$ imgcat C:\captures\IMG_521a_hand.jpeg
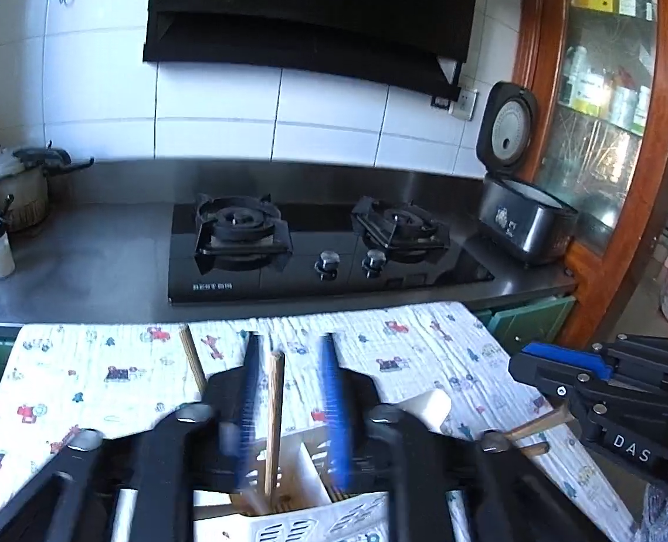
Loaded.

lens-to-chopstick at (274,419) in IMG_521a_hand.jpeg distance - 6.7 inches
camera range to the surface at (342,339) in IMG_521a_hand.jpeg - 21.7 inches
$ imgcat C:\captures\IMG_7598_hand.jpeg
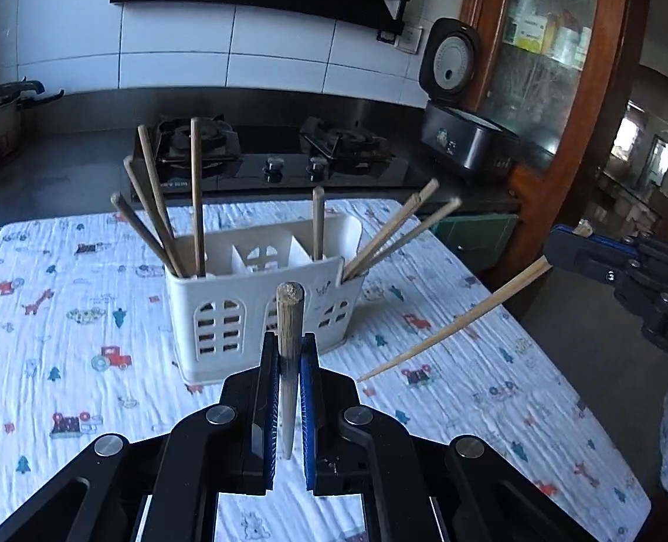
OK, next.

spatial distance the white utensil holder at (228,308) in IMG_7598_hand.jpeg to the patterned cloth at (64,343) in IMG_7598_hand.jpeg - 8.7 inches
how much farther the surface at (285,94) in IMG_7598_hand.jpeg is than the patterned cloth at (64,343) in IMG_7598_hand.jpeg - 28.4 inches
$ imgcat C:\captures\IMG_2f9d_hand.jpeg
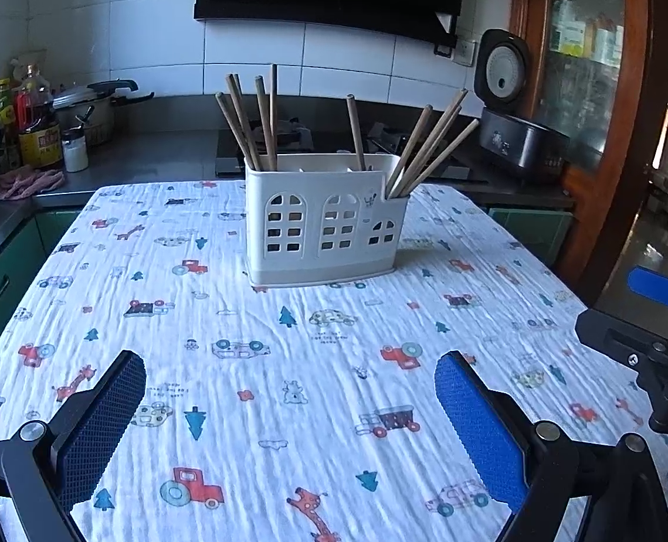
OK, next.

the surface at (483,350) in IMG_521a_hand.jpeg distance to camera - 22.9 inches
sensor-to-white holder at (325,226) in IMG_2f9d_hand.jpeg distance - 15.7 inches
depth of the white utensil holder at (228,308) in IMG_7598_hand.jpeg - 11.3 inches
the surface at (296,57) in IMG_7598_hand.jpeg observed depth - 39.0 inches
